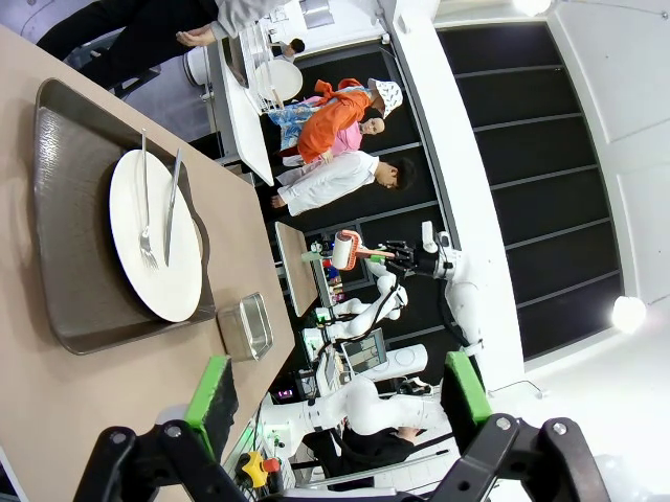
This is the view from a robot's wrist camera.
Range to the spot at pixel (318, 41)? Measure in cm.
456.8 cm.
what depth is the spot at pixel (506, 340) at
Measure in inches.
179.6 in.
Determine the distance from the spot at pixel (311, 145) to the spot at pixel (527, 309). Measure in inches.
152.5 in.
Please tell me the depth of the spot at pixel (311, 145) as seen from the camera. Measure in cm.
208.3 cm.
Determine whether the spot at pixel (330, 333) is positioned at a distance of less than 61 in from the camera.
No.
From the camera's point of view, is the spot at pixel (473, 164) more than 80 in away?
Yes.
